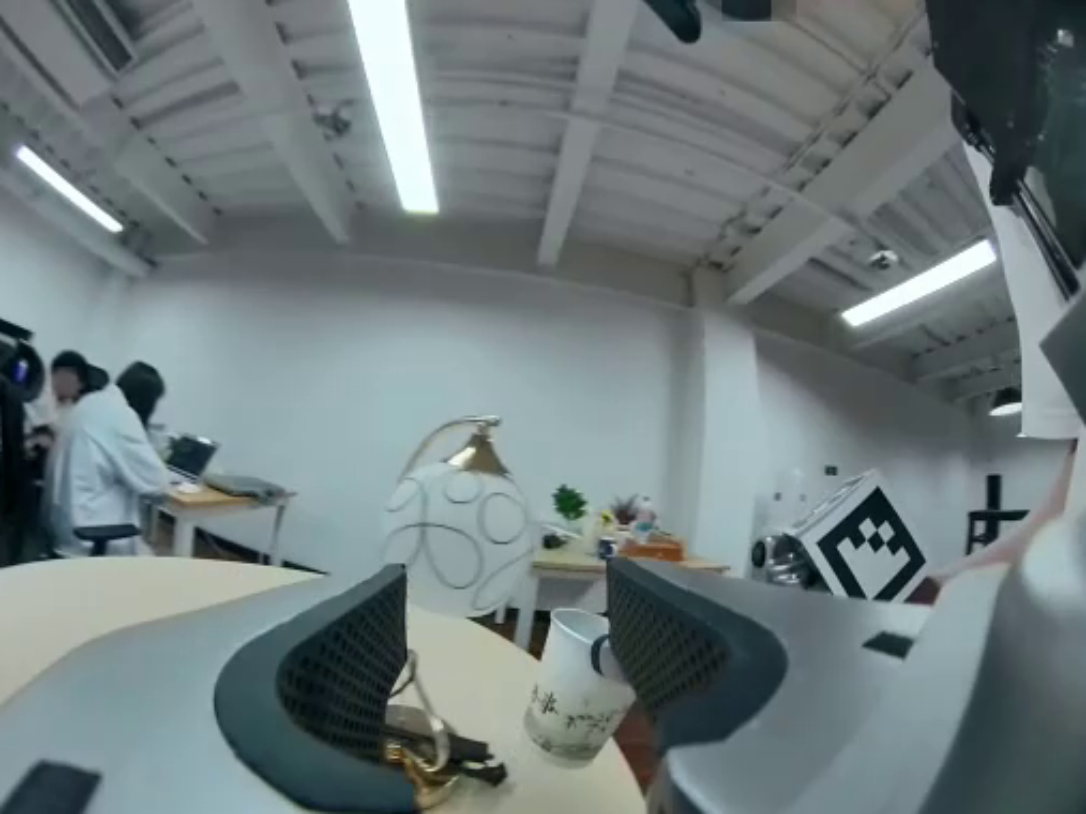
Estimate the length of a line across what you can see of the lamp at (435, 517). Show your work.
True span: about 11.7 cm
Endpoints: (382, 517), (532, 517)
Span in the image = 532 - 382 = 150 px
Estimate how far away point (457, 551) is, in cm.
21.3
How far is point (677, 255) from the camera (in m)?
2.574
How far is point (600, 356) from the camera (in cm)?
253.8
